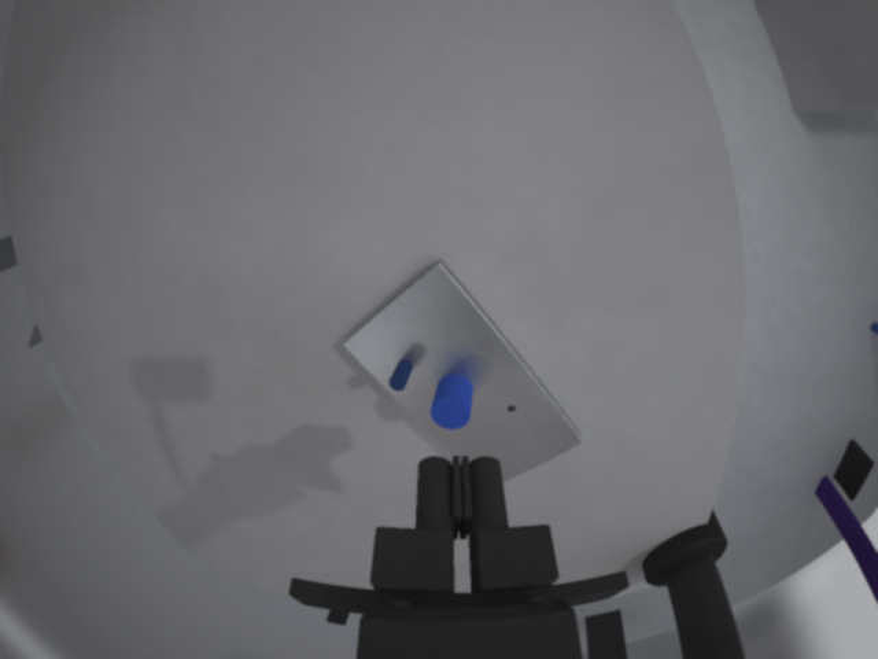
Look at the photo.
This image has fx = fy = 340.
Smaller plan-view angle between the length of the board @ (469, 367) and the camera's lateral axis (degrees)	49
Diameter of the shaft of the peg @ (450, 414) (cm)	1.9
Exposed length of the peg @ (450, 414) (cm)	2.0
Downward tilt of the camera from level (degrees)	65
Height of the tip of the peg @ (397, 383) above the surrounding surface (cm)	1.7
